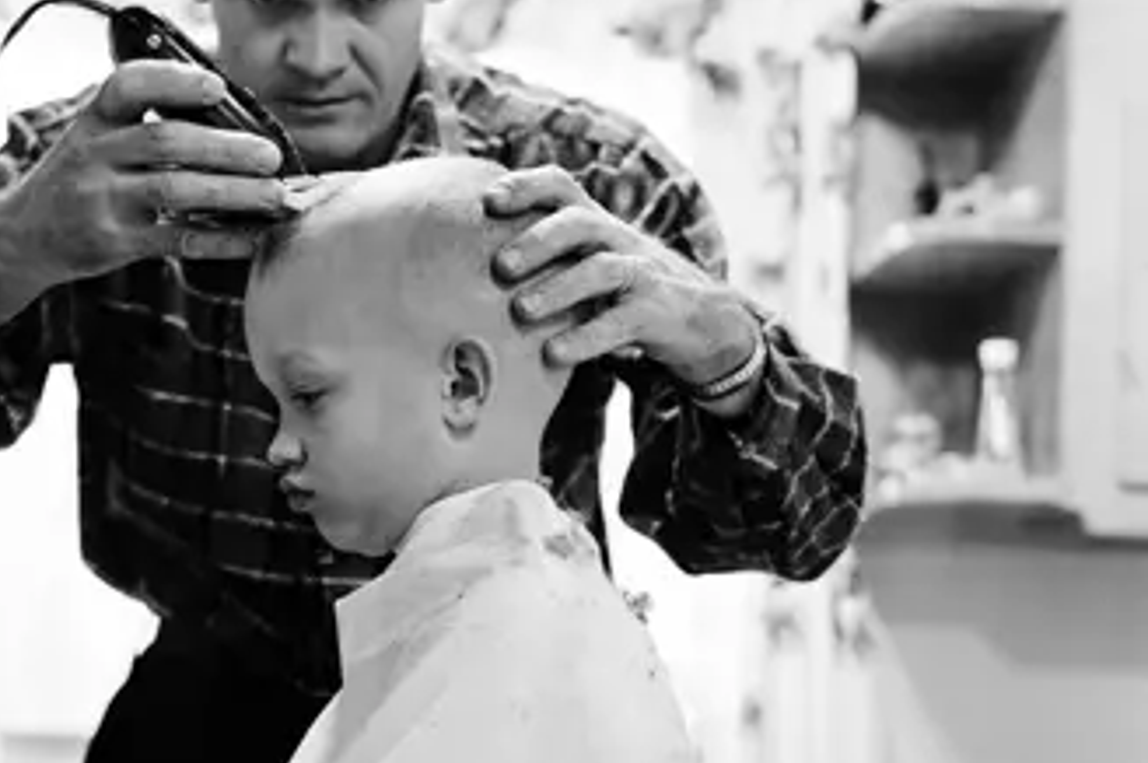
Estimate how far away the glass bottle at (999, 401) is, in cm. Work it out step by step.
Endpoints: (999, 336), (999, 465)
Real size ~ 14.1 cm
Size in pixels = 465 - 336 = 129 px
Focal length ~ 2900 px
Distance = focal length * real size / size in pixels = 2900 * 14.1 / 129 = 317.0 cm
